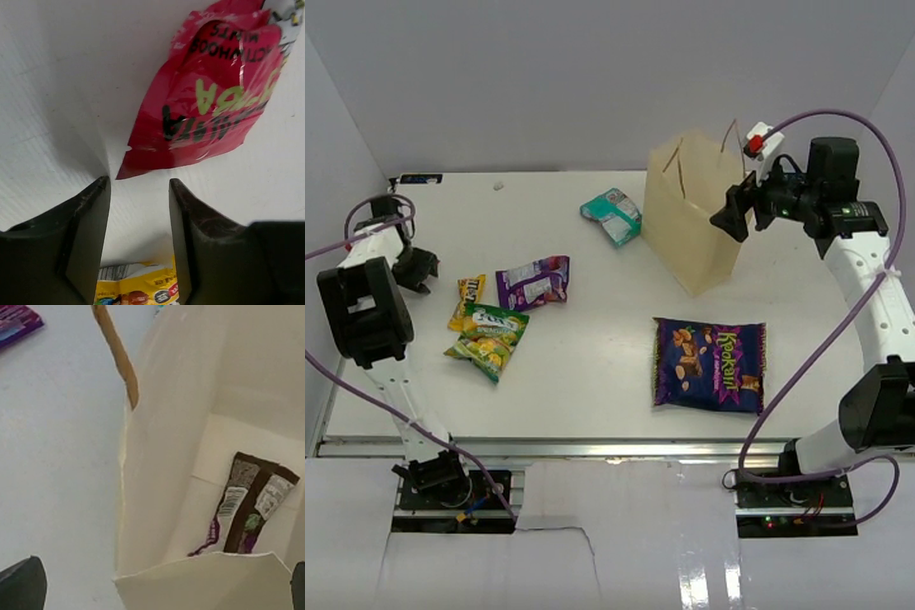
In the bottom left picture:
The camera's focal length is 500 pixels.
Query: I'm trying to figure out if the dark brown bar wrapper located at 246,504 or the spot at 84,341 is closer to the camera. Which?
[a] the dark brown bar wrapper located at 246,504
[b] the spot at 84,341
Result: [a] the dark brown bar wrapper located at 246,504
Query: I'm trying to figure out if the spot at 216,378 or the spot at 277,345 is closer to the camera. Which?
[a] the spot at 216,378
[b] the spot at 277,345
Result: [b] the spot at 277,345
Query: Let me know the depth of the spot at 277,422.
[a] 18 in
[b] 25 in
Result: [a] 18 in
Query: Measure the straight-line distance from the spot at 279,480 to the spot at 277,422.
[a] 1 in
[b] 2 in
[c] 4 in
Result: [b] 2 in
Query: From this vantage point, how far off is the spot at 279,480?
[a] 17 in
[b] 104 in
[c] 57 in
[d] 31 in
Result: [a] 17 in
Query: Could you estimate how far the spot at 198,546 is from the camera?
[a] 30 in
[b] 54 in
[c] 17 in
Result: [c] 17 in
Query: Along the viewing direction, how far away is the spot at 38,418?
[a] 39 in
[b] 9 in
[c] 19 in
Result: [c] 19 in
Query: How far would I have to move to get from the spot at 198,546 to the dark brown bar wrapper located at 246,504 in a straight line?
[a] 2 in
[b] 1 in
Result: [a] 2 in
